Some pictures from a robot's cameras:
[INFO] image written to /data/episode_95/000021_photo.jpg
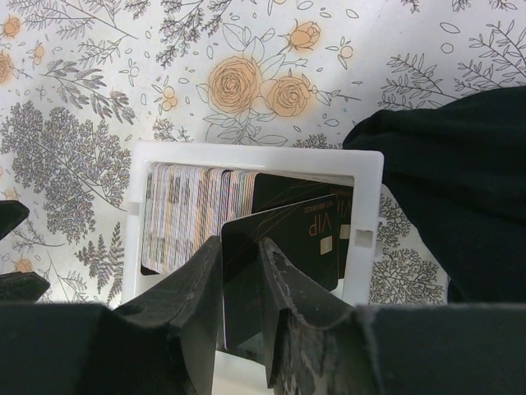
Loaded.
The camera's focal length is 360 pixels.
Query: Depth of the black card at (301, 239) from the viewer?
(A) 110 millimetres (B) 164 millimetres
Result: (B)
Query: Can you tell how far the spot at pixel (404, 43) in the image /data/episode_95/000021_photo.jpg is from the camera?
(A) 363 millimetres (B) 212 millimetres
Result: (B)
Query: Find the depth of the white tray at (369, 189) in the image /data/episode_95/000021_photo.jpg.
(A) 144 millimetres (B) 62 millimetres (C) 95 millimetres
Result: (A)
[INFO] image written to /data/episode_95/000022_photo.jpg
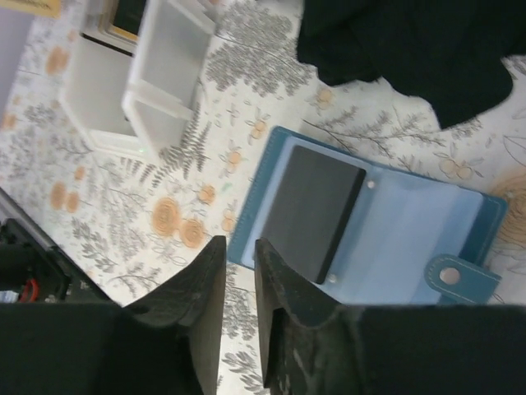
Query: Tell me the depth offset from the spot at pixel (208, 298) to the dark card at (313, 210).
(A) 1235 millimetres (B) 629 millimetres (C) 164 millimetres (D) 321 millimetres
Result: (C)
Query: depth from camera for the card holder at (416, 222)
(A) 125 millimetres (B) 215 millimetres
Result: (B)
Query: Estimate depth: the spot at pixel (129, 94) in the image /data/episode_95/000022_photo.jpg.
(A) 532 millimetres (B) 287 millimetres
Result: (B)
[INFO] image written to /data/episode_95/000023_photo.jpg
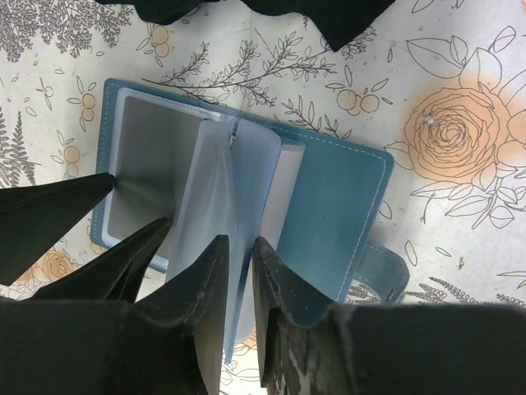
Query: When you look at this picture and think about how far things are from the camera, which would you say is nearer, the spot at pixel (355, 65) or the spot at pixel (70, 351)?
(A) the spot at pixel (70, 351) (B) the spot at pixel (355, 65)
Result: (A)
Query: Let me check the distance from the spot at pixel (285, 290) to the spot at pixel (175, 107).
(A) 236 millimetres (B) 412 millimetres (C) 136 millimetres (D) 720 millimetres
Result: (C)
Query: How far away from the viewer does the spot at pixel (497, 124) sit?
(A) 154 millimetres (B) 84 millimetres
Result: (A)
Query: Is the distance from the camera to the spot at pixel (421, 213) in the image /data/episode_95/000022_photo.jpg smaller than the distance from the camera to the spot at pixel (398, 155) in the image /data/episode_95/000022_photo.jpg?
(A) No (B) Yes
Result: (B)
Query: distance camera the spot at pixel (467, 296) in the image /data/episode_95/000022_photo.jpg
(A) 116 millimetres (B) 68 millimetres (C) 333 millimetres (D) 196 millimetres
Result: (D)
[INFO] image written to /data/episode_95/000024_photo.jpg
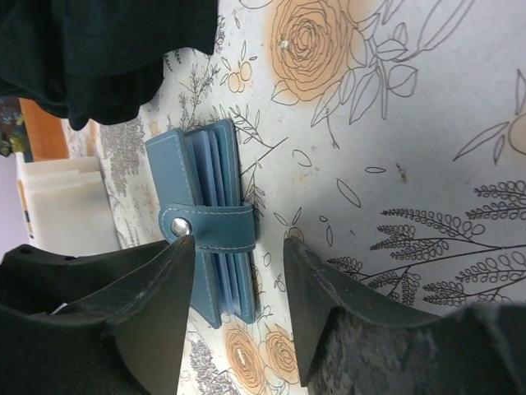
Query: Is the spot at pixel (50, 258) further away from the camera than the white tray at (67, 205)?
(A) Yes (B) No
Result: (B)
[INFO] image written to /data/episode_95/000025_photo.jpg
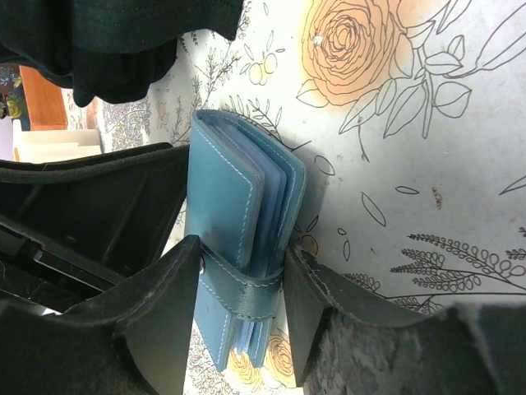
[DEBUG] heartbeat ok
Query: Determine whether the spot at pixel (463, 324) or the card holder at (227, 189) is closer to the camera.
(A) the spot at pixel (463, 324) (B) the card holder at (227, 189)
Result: (A)
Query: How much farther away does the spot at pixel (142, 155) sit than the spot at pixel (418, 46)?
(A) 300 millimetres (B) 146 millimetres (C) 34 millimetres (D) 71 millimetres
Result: (D)
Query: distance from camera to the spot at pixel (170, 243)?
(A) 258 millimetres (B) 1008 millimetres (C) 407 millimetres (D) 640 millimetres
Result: (A)
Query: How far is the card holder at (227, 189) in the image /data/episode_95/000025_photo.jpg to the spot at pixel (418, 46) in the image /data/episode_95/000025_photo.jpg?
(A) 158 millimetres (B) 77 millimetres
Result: (B)
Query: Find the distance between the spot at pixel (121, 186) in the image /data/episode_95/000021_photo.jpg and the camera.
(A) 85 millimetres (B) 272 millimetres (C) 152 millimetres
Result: (B)
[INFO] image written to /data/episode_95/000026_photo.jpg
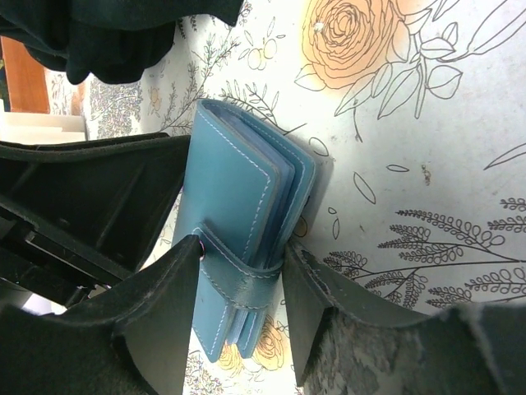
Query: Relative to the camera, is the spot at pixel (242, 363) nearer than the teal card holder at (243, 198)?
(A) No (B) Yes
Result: (A)
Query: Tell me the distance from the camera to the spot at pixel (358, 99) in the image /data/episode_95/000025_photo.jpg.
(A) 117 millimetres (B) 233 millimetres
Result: (A)
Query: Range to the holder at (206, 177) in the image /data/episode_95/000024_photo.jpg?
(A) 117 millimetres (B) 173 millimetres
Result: (B)
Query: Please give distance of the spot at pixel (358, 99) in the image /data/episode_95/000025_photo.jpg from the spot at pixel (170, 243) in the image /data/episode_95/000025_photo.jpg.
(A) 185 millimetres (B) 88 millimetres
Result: (A)
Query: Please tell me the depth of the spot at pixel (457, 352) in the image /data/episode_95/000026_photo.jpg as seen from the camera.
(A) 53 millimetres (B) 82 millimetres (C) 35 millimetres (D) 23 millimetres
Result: (C)
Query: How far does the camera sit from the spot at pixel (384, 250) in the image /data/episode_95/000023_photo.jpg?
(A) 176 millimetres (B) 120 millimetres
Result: (A)
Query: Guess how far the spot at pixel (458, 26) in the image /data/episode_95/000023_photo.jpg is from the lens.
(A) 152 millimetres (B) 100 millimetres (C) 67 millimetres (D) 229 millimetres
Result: (A)
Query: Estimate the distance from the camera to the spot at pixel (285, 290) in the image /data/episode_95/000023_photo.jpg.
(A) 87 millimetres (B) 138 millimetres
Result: (A)
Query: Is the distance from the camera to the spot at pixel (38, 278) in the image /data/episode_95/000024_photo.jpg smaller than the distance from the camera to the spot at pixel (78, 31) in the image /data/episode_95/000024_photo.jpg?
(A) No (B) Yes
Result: (A)
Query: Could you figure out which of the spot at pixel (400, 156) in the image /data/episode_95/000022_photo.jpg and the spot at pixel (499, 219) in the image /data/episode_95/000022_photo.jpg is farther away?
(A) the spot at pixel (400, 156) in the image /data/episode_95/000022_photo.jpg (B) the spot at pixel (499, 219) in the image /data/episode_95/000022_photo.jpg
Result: (A)
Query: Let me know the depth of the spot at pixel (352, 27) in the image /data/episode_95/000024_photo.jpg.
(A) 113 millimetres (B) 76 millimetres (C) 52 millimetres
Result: (A)
